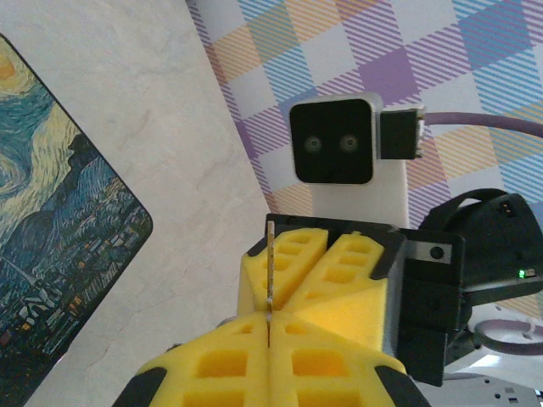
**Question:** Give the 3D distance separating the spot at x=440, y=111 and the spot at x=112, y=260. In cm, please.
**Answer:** About 61.2 cm

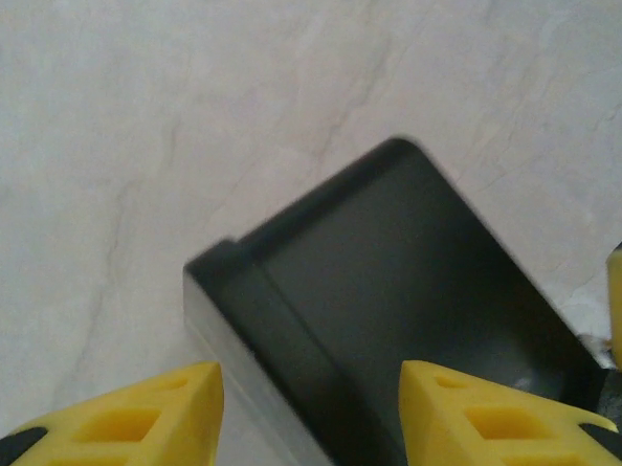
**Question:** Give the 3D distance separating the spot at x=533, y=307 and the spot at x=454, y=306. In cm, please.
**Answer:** About 2.8 cm

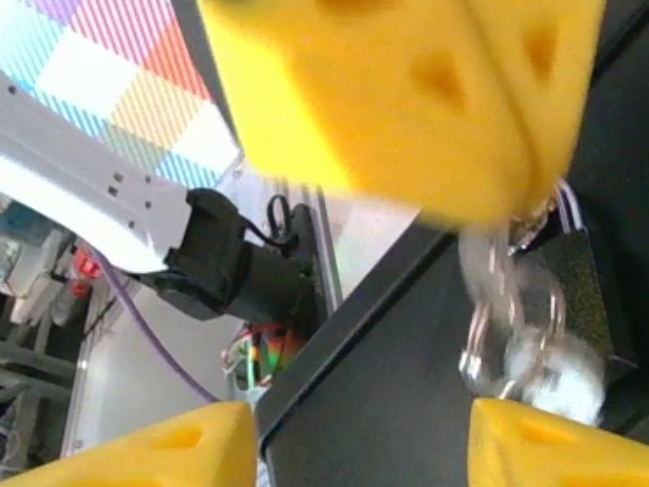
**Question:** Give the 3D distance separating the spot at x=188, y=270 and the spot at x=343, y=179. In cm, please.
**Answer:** About 44.4 cm

